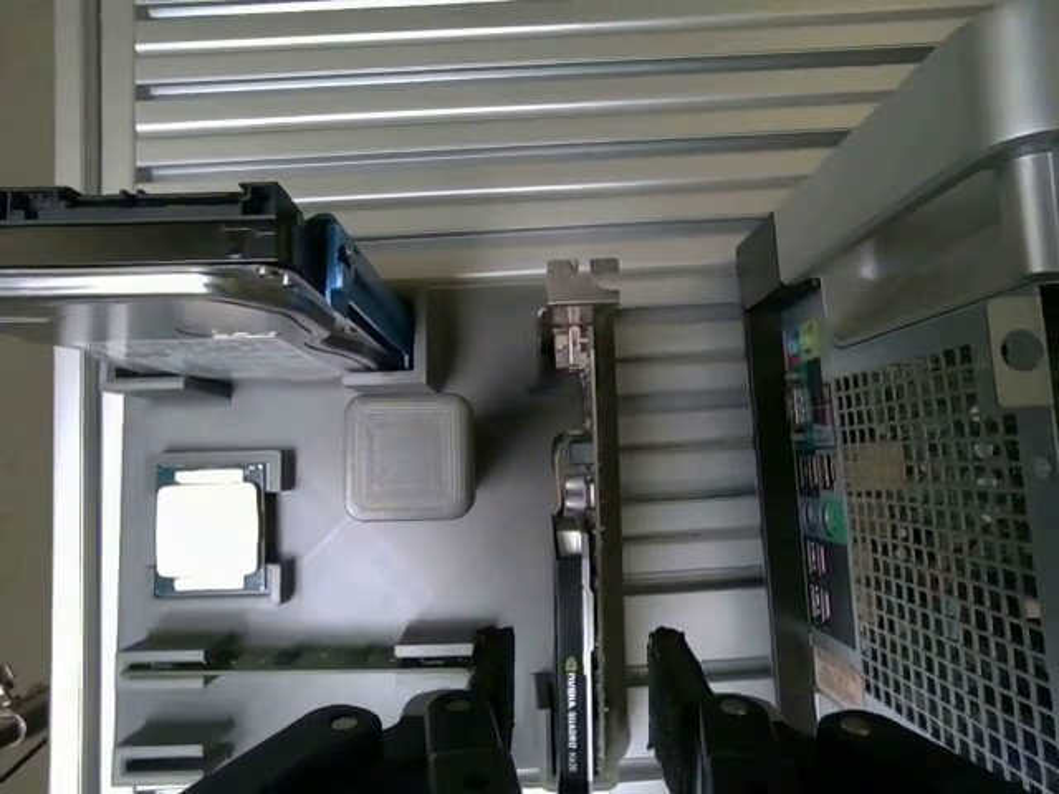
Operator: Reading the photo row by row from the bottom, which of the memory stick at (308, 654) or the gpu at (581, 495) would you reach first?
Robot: The memory stick.
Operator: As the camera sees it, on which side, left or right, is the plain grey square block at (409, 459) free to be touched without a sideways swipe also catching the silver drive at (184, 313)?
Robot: Right.
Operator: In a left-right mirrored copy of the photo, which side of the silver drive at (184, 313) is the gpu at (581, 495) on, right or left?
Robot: Left.
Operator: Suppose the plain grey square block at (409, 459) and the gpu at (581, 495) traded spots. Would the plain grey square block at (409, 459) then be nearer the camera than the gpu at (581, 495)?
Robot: No.
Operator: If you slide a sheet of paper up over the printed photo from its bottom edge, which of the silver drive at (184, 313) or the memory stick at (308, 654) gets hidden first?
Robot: The memory stick.
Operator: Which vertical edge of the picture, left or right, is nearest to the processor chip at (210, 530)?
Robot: Left.
